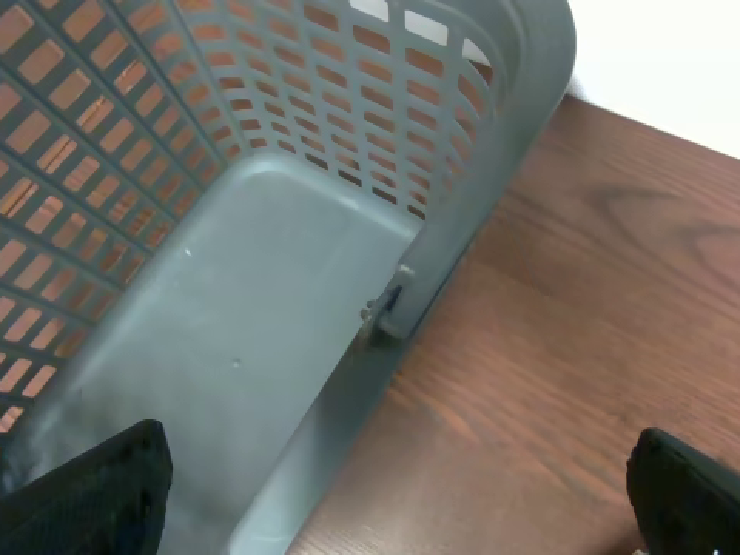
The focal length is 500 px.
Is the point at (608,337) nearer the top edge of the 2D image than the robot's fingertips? Yes.
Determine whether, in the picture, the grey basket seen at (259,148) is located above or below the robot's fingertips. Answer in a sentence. In the picture, the grey basket seen at (259,148) is above the robot's fingertips.
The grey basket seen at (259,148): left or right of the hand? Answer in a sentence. To bring the tool in line with the grey basket seen at (259,148), nudge it left.
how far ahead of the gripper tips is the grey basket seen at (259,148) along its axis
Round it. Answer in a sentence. To be level with the grey basket seen at (259,148), the gripper must still advance 15 inches.
